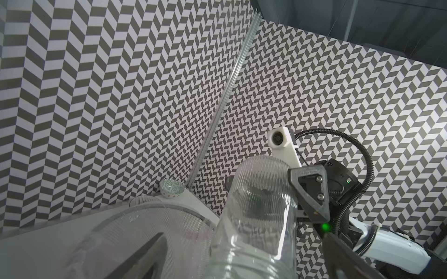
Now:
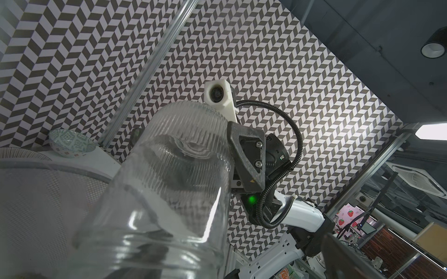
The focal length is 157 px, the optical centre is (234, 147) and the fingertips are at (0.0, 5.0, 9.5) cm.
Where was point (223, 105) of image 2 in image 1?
[284, 146]
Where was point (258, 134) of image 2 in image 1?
[317, 170]
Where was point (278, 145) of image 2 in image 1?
[341, 169]
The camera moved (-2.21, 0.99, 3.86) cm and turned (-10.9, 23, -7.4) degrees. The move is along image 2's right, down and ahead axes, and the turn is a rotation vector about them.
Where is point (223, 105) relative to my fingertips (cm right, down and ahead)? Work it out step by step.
Match in image 1: (284, 146)
Lens distortion: small, but non-square pixels can throw off triangulation
Estimated depth ≈ 21.7 cm
Right of the camera ≈ -1.5 cm
Down from the camera ≈ -5.4 cm
From the fingertips = (right, down, depth) - fingertips = (-1.5, -5.4, 21.7) - (0.0, 5.0, 9.5) = (-1.5, -10.4, 12.2) cm
Between the fingers? no
